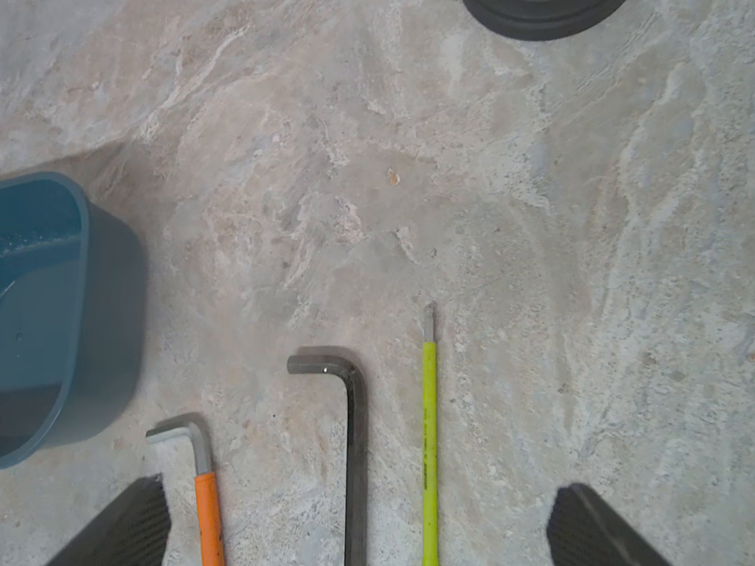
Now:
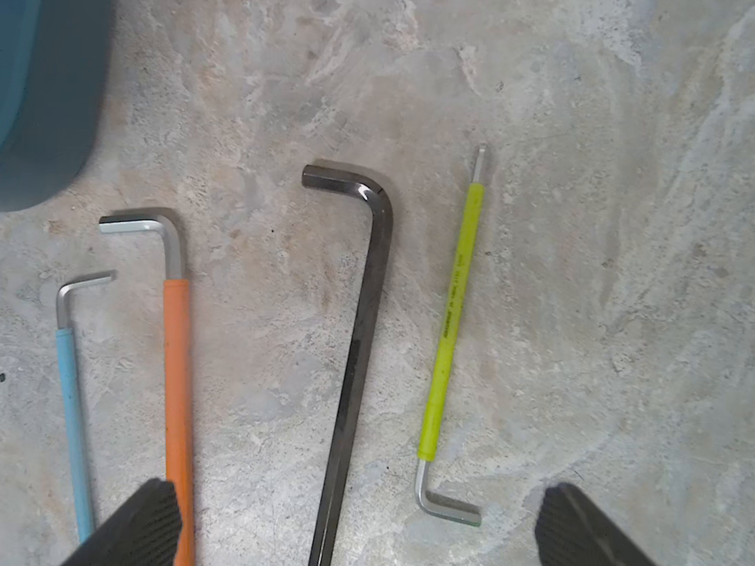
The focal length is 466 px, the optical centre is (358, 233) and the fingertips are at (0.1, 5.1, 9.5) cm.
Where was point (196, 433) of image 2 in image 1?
out of view
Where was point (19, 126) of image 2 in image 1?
[78, 371]
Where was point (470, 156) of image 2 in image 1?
[421, 317]
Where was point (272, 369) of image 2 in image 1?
[288, 543]
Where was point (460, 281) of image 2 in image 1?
[429, 433]
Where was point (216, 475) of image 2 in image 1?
out of view
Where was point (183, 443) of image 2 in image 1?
out of view
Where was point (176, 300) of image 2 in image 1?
[205, 492]
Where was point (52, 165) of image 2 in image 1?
[107, 395]
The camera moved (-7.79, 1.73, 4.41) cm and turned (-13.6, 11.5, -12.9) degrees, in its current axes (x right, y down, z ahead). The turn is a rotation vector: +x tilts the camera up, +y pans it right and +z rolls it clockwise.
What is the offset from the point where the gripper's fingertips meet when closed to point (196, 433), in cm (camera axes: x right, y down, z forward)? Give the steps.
Same point in image 1: out of view, so can't triangulate
Depth ~ 22.6 cm
Right of the camera ~ -7.8 cm
Down from the camera ~ 9.0 cm
From the fingertips = (right, down, depth) - fingertips = (-7.8, 9.0, 22.6) - (0.1, 5.1, 9.5) = (-7.9, 3.9, 13.1) cm
Between the fingers? no
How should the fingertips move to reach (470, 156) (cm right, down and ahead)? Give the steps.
Same point in image 1: (421, 317)
Lens distortion: small
With the camera's turn undone = (421, 317) rotated by (13.6, -11.5, 12.9) degrees = (320, 207)
Parallax in x = 320 - 470 = -150 px
Pixels from centre = 320 - 358 = -38 px
Depth = (focal length * move right - pixels from centre * move ahead) / parallax = (466 * (-7.79) - (-38) * 4.41) / (-150) = (-3630.14 - (-167.58)) / (-150) = -3462.56 / (-150) = 23.1 cm
Right of the camera ~ 5.6 cm
Down from the camera ~ -3.5 cm
From the fingertips = (right, down, depth) - fingertips = (5.6, -3.5, 23.1) - (0.1, 5.1, 9.5) = (5.5, -8.6, 13.6) cm
Between the fingers? no
